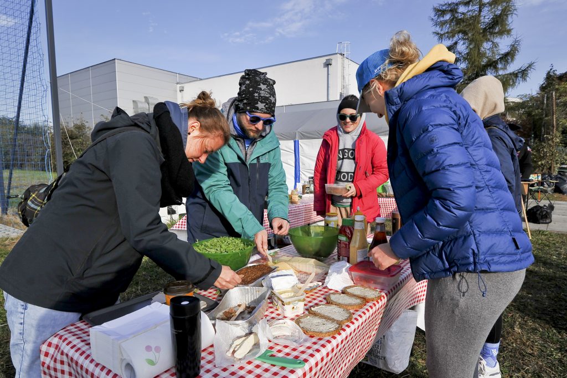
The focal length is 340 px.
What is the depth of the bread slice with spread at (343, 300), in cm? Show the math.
Edge pixels: (326, 296), (364, 305)
True size parallel to the image plane ≈ 16.9 cm
Size in pixels = √((364 − 326)² + (305 − 296)²) = 39 px
Distance from the camera = focal length × true size ÷ size in pixels = 340 × 16.9 ÷ 39 = 147.3 cm
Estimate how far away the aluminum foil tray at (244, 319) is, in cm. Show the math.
Edge pixels: (208, 314), (264, 314)
True size parallel to the image plane ≈ 22.2 cm
Size in pixels = 264 − 208 = 56 px
Distance from the camera = focal length × true size ÷ size in pixels = 340 × 22.2 ÷ 56 = 134.8 cm
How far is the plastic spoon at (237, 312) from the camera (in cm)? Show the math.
Edge pixels: (245, 303), (230, 320)
True size parallel to the image plane ≈ 8.5 cm
Size in pixels = √((245 − 230)² + (320 − 303)²) = 23 px
Distance from the camera = focal length × true size ÷ size in pixels = 340 × 8.5 ÷ 23 = 125.7 cm
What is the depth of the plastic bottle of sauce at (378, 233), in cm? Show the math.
Edge pixels: (378, 217), (370, 250)
True size parallel to the image plane ≈ 17.8 cm
Size in pixels = √((378 − 370)² + (250 − 217)²) = 34 px
Distance from the camera = focal length × true size ÷ size in pixels = 340 × 17.8 ÷ 34 = 178.0 cm
